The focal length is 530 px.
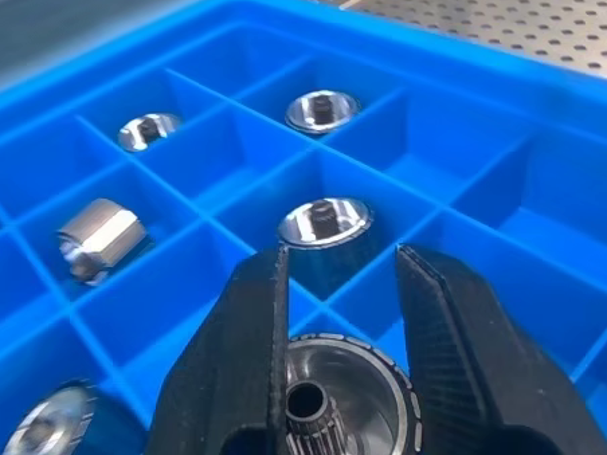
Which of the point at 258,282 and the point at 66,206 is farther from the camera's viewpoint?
the point at 66,206

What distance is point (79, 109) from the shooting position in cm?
23.7

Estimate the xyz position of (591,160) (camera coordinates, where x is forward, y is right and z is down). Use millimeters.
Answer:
(172, 93, -22)

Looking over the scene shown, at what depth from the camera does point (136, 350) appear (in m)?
0.176

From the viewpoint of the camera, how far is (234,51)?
10.82 inches

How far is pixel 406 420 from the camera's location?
88 millimetres

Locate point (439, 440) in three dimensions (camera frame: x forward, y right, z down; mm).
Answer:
(74, 19, 30)

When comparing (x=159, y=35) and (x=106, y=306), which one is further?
(x=159, y=35)

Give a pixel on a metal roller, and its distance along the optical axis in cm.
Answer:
(331, 432), 8.7 cm

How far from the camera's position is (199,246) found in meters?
0.177

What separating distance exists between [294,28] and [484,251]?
153 mm

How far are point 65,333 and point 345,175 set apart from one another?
10.7 centimetres

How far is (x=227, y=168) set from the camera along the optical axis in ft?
0.774

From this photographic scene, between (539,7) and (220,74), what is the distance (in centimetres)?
22.1

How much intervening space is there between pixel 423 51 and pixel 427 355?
0.155 metres

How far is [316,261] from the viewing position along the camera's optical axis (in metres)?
0.174

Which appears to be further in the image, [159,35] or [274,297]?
[159,35]

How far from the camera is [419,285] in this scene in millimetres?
86
